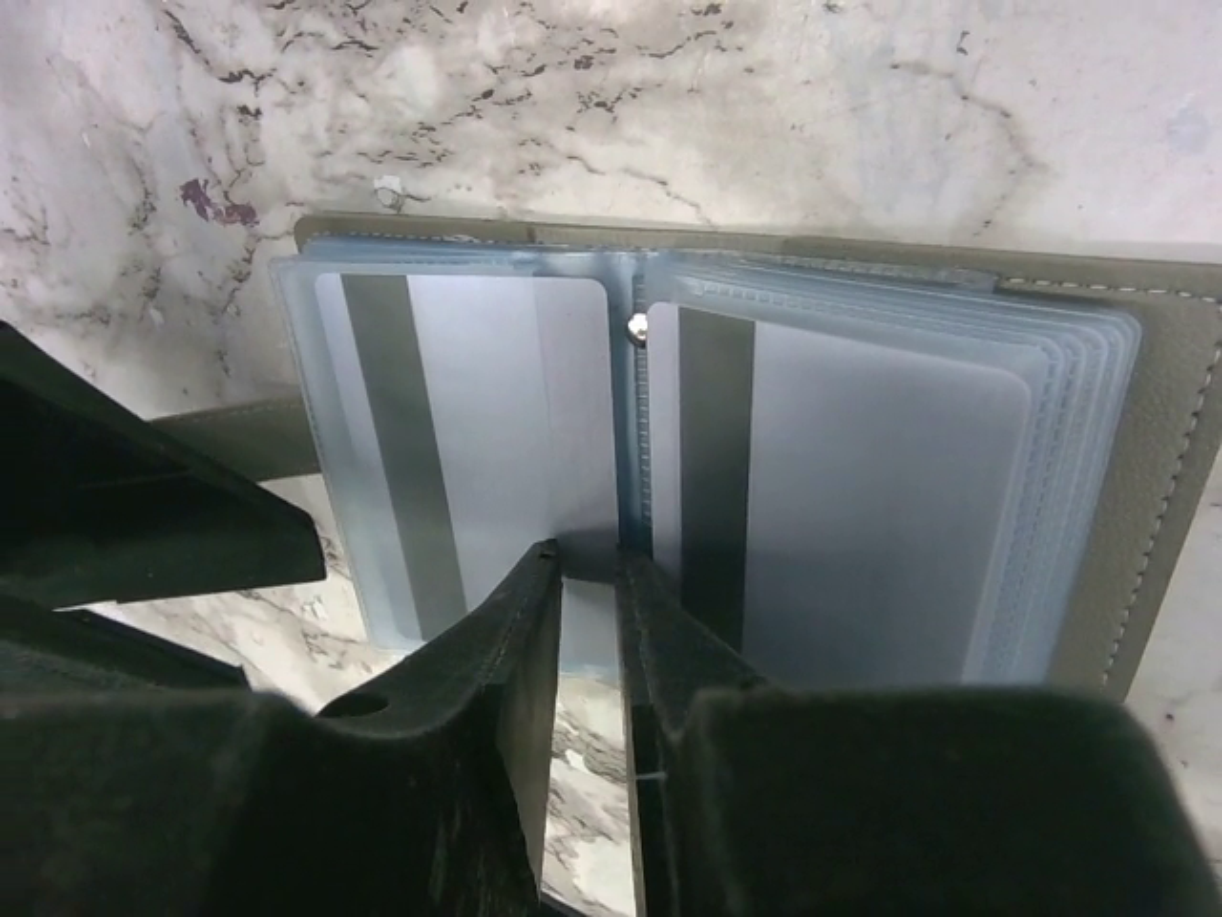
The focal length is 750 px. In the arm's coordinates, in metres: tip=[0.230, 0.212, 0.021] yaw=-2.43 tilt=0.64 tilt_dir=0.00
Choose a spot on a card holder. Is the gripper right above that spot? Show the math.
Card holder: at (1169, 480)
Spot straight below the gripper: (587, 562)
Offset right in the picture ~ 0.088 m
Offset up in the picture ~ 0.036 m
Picture right, in the arm's axes = (cos(yaw), sin(yaw)) = (cos(-2.43), sin(-2.43)) = (-0.757, -0.653)
Picture up, in the arm's axes = (-sin(yaw), cos(yaw)) = (0.653, -0.757)
Move = offset right * picture right + offset up * picture up = 0.088 * (-0.757, -0.653) + 0.036 * (0.653, -0.757) = (-0.043, -0.085) m
Target = tip + move = (0.230, 0.212) + (-0.043, -0.085) = (0.187, 0.127) m
Length of the move = sqrt((-0.043)**2 + (-0.085)**2) = 0.095 m
Lined up (within 0.02 m)? 0.095 >= 0.02, so no
